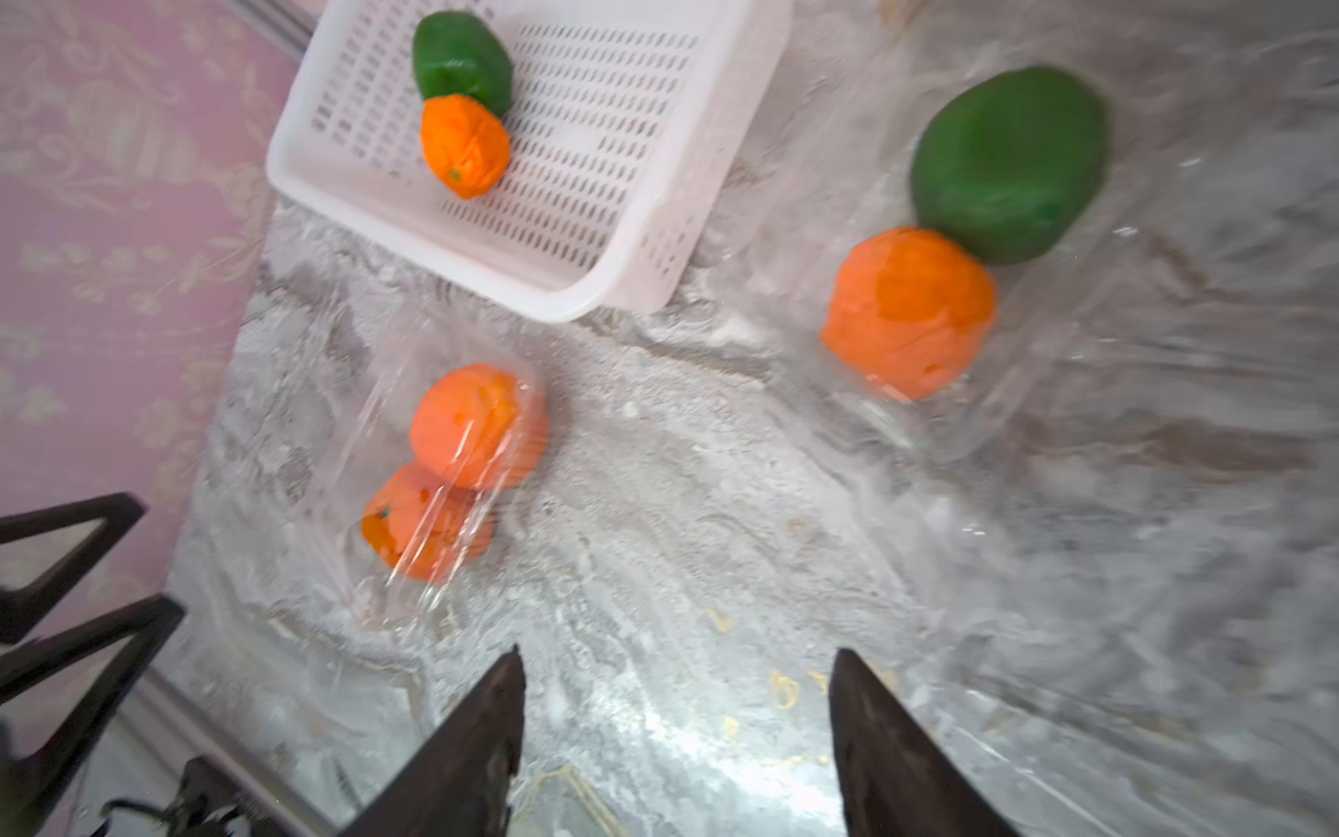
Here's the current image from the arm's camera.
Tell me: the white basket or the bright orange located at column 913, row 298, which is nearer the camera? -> The bright orange
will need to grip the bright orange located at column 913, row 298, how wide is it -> 6.3 cm
